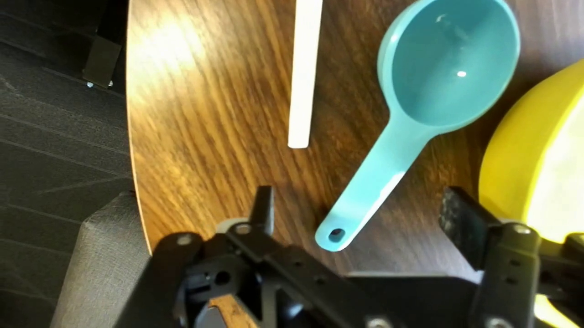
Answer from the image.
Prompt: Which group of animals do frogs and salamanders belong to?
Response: Frogs and salamanders are amphibians.

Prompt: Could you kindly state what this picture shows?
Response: The picture shows a wood-grain tabletop holding a light blue scoop, a slim white object and a yellow container, with a black gripper in the foreground.

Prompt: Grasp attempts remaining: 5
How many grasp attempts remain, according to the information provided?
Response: There are 5 grasp attempts remaining.

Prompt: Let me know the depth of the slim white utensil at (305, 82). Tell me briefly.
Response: Maybe 0.167 m.

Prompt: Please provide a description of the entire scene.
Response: A light blue scoop with a hole in its handle rests on a brown wood-grain surface, near a slim white object and a rounded yellow container. Black gripper parts extend into the view from the bottom edge. A dark floor is visible beyond the curved edge of the surface on the left.

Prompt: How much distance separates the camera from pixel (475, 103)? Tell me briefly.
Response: Roughly 0.160 m from the viewpoint.

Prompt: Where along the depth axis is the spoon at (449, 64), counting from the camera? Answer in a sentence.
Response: It's 0.170 m away.

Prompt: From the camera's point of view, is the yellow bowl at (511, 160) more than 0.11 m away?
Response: Yep

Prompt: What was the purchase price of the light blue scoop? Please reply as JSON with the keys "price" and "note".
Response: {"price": null, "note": "The price of the scoop cannot be determined from the photo."}

